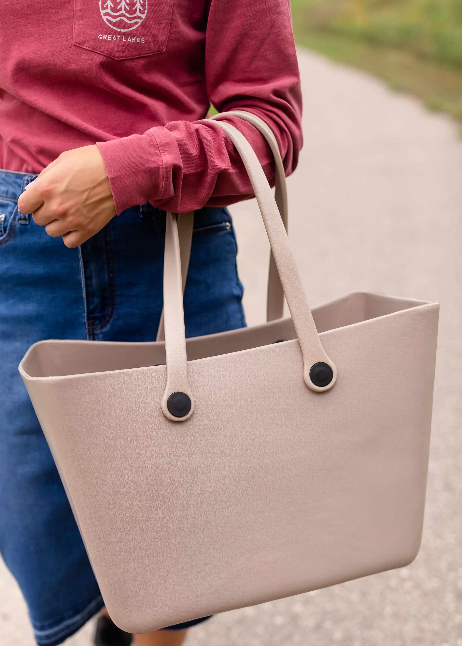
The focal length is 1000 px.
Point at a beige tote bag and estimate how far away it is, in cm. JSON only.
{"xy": [245, 442], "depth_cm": 107.3}
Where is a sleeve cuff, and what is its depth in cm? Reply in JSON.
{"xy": [133, 170], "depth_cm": 102.4}
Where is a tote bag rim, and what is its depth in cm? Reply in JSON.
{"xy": [206, 358], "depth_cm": 104.7}
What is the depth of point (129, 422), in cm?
104.1
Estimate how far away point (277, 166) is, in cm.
113.9
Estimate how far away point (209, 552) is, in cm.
109.7
